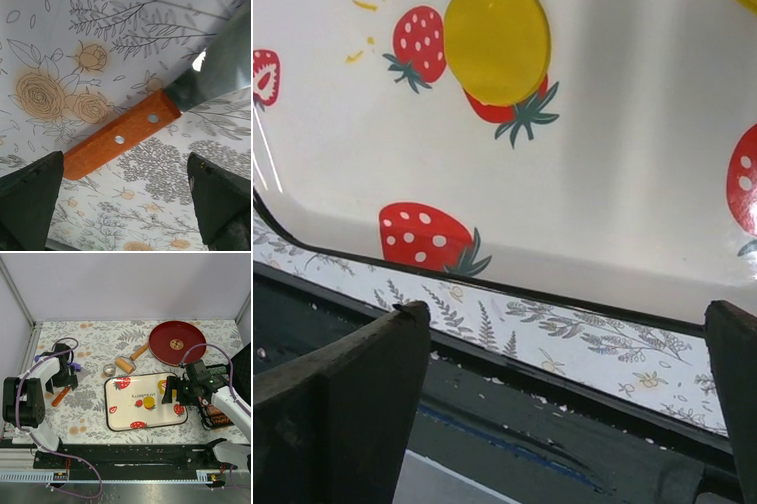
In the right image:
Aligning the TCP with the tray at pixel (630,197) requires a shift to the right.
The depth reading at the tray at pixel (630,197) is 0.234 m.
